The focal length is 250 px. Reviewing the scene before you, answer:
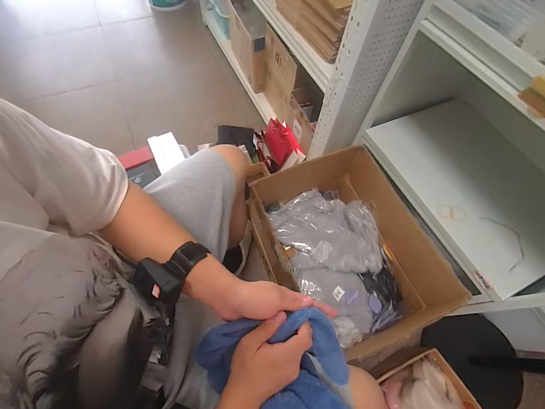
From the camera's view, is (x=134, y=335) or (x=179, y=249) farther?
(x=179, y=249)

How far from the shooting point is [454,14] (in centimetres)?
47.5

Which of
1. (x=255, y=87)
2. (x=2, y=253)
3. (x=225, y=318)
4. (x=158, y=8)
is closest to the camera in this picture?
(x=2, y=253)

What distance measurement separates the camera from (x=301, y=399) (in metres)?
0.35

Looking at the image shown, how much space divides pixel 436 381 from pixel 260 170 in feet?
3.11

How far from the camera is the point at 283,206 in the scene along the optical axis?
3.194 feet

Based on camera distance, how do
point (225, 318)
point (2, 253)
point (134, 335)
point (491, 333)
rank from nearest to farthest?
point (2, 253) → point (134, 335) → point (225, 318) → point (491, 333)

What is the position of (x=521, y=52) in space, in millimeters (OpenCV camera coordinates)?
(400, -245, 414)

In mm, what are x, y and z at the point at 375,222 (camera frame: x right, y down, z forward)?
(357, 63, 887)

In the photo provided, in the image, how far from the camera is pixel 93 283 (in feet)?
0.80

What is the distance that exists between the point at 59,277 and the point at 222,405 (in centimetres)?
24.7

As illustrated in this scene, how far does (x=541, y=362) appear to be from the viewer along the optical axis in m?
0.70

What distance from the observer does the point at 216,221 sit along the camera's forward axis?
23.14 inches

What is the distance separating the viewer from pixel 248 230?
1052 millimetres

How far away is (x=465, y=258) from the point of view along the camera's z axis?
643 mm

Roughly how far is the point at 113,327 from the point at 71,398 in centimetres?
6.2

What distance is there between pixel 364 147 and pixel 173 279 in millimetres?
712

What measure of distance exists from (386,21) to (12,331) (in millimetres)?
744

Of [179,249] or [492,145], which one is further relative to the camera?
[492,145]

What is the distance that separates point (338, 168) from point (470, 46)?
437 mm

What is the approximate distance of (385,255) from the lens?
865 millimetres

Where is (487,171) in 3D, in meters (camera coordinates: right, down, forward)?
(0.674, -0.102, 0.804)
